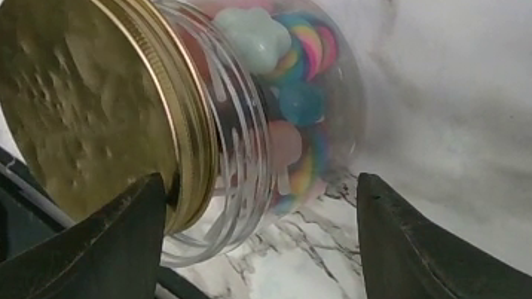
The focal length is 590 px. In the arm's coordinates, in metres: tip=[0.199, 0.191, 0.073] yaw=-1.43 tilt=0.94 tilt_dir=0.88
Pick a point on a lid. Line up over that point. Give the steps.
Lid: pixel (106, 109)
Spot straight below the gripper: (389, 141)
Error right in the image ≈ -0.039 m
Error up in the image ≈ 0.019 m
Image right, in the arm's axes = (cos(yaw), sin(yaw)) = (cos(-1.43), sin(-1.43)) = (0.140, -0.990)
Image up, in the arm's axes = (-sin(yaw), cos(yaw)) = (0.990, 0.140)
Move = error right * image right + error up * image up = -0.039 * (0.140, -0.990) + 0.019 * (0.990, 0.140) = (0.013, 0.041) m
Goal = tip + move = (0.199, 0.191) + (0.013, 0.041) = (0.212, 0.232) m
Distance to move = sqrt(0.013^2 + 0.041^2) = 0.043 m
Lined up before moving (within 0.02 m)? 0.043 >= 0.02, so no
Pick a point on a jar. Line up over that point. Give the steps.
Jar: pixel (228, 94)
Spot straight below the gripper: (389, 141)
Error right in the image ≈ -0.012 m
Error up in the image ≈ 0.024 m
Image right, in the arm's axes = (cos(yaw), sin(yaw)) = (cos(-1.43), sin(-1.43)) = (0.140, -0.990)
Image up, in the arm's axes = (-sin(yaw), cos(yaw)) = (0.990, 0.140)
Move = error right * image right + error up * image up = -0.012 * (0.140, -0.990) + 0.024 * (0.990, 0.140) = (0.022, 0.015) m
Goal = tip + move = (0.199, 0.191) + (0.022, 0.015) = (0.221, 0.206) m
Distance to move = sqrt(0.022^2 + 0.015^2) = 0.027 m
Lined up before moving (within 0.02 m)? 0.027 >= 0.02, so no
